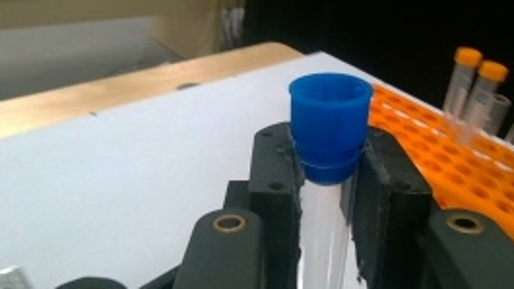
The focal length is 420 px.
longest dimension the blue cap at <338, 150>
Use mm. 27 millimeters
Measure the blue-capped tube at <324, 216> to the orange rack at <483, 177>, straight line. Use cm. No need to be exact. 33 centimeters
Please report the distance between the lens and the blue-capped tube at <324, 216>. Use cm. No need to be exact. 10 centimeters
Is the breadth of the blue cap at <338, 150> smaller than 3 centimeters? Yes
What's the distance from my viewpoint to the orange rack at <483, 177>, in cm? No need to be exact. 38 centimeters
